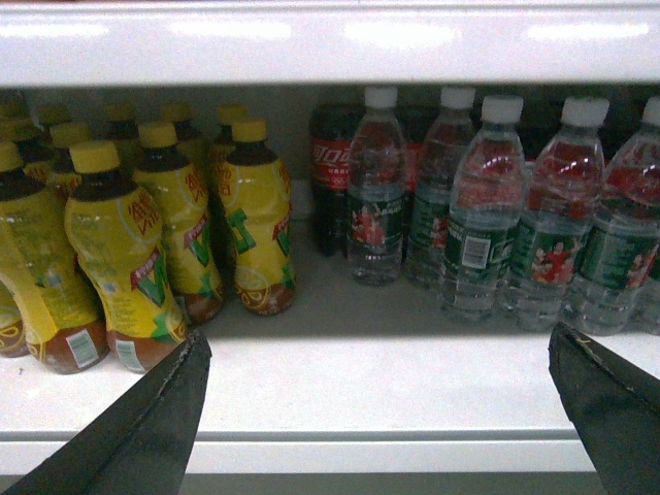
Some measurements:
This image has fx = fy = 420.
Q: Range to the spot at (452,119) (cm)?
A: About 40.7 centimeters.
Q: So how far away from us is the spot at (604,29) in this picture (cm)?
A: About 18.6 centimeters.
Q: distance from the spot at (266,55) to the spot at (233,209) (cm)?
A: About 20.8 centimeters.
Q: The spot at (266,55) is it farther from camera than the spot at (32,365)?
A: No.
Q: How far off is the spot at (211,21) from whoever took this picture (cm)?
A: About 18.1 centimeters.
